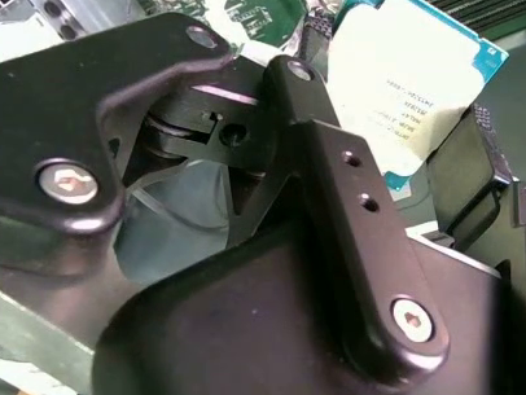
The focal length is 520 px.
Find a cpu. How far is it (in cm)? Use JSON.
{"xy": [419, 51], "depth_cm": 13.3}
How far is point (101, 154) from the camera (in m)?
0.07
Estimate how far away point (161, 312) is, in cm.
5.7
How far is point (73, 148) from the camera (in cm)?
6.6
